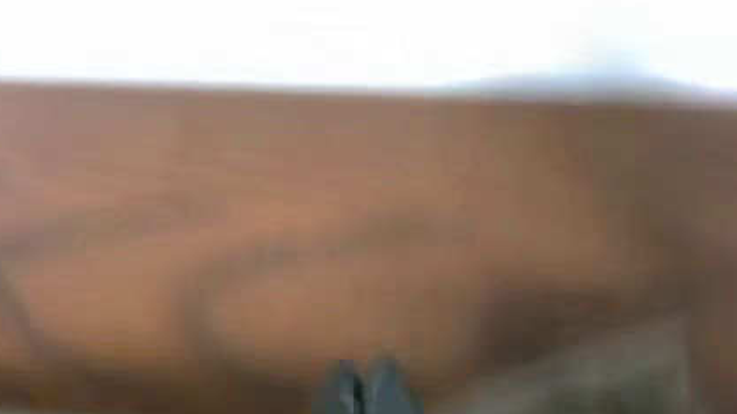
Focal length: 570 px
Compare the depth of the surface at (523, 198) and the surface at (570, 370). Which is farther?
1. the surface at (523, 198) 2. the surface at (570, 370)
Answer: 1
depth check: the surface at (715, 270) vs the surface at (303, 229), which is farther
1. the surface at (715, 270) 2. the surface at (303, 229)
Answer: 2
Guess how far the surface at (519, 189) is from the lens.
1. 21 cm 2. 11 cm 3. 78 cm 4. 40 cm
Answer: 1
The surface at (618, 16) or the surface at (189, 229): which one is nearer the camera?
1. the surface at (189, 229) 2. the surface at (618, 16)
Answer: 2
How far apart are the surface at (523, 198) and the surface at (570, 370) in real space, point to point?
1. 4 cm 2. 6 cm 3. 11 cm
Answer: 2
